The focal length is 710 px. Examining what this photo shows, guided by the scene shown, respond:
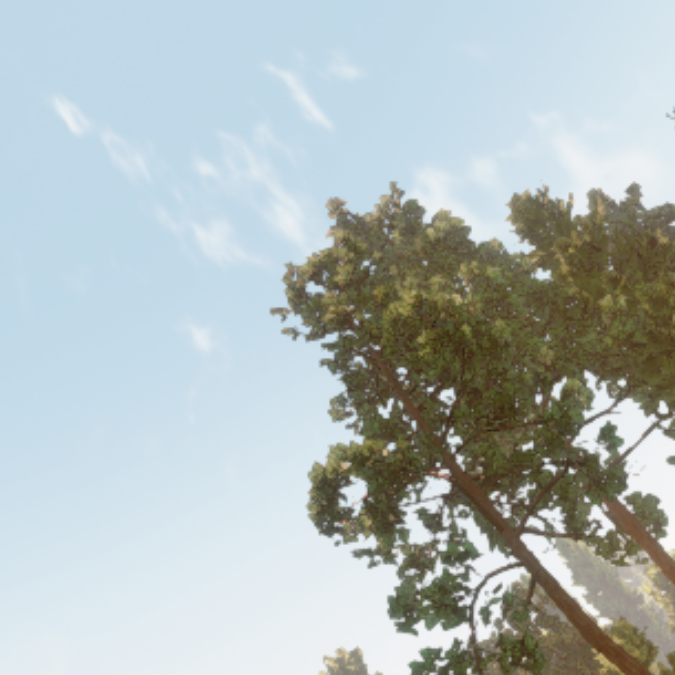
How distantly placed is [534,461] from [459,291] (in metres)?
21.7

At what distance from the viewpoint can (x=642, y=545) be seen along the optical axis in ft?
164

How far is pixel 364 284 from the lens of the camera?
49.8m

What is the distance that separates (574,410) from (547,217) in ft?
113

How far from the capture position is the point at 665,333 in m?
51.1

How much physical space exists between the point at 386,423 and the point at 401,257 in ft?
95.8

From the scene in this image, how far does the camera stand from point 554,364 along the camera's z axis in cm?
5248

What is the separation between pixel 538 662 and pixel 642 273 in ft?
122

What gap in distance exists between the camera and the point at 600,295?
193 ft

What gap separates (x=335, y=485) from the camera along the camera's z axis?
3827 centimetres

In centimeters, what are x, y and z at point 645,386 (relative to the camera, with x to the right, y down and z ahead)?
(2412, 373, 5429)

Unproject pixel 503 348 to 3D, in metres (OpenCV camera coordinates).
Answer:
(10.60, 0.65, 44.28)

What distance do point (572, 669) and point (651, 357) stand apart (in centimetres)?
3616

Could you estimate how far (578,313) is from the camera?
55.5m

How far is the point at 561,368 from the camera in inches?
1967

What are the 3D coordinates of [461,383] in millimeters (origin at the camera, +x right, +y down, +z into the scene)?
(7326, 2651, 40930)

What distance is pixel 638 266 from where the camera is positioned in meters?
58.1
